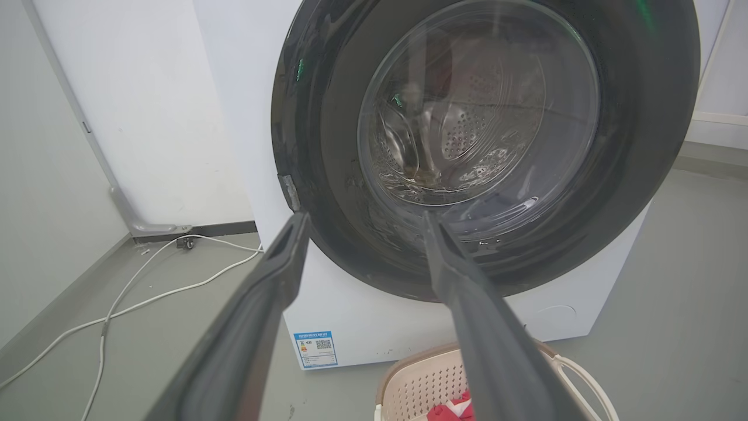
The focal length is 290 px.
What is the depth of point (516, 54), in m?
0.344
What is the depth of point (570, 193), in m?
0.396
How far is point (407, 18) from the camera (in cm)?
29.4
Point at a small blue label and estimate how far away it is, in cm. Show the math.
Location: (315, 345)
Edge pixels: (298, 351), (334, 347)
Size in the image = sqrt((334 - 298)^2 + (351 - 347)^2) = 36 px
Real size ≈ 7.1 cm
Depth = focal length * real size / size in the image = 290 * 7.1 / 36 = 57.2 cm
